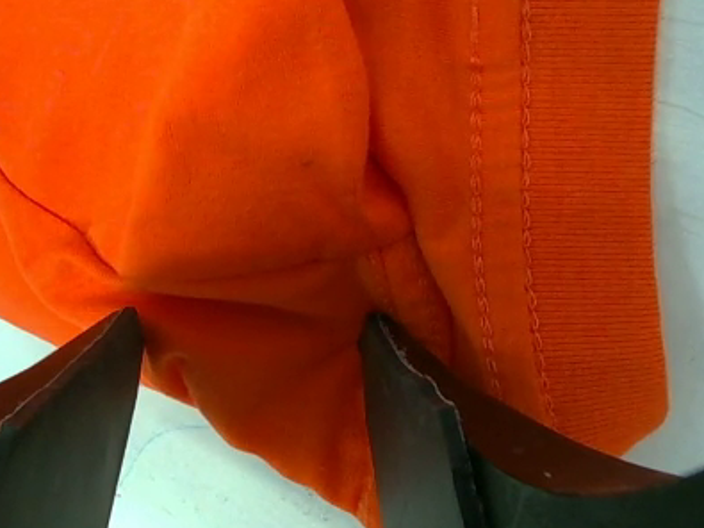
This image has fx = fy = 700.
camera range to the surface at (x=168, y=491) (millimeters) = 199
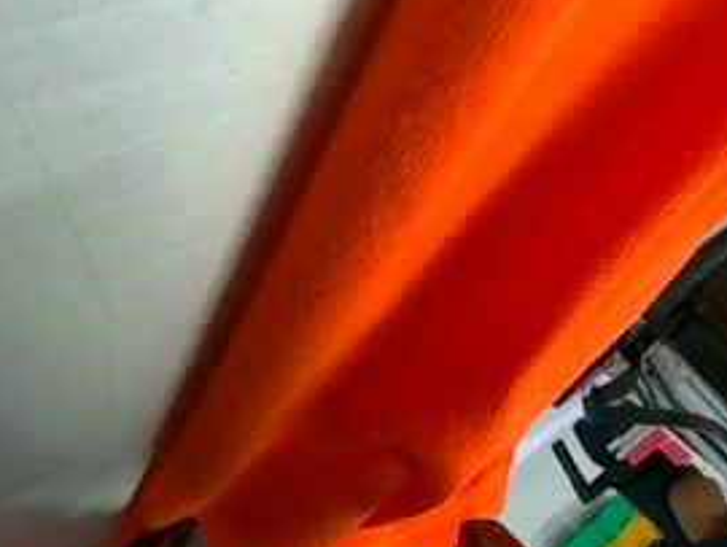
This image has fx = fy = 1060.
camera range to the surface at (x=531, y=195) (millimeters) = 139
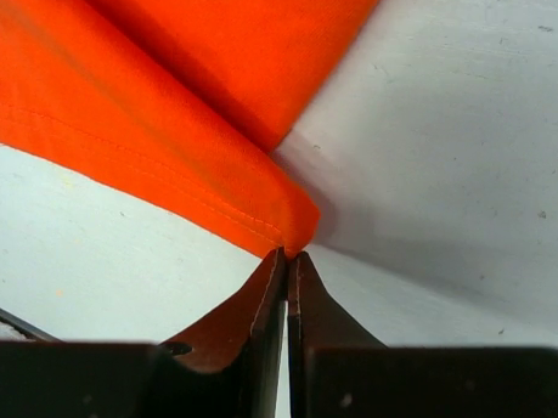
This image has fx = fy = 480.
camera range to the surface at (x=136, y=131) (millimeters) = 167
